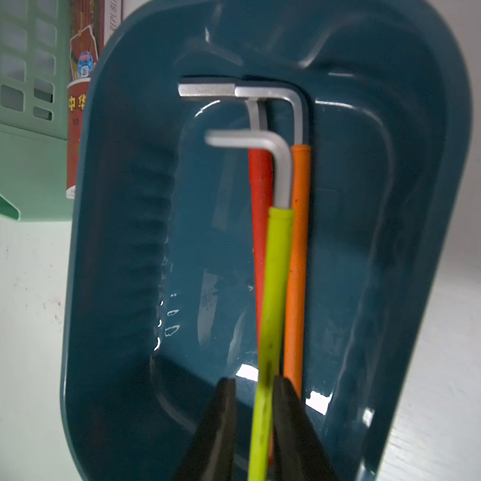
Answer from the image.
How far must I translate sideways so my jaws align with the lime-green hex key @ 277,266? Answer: About 9 millimetres right.
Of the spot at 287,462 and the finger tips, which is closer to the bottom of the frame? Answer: The spot at 287,462 is closer to the bottom edge than the finger tips.
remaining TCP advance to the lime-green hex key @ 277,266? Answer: The lime-green hex key @ 277,266 is 10 millimetres ahead.
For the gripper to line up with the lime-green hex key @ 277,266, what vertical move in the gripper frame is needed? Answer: You need 43 millimetres up.
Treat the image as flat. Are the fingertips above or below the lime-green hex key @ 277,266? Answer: In the image, the fingertips are below the lime-green hex key @ 277,266.
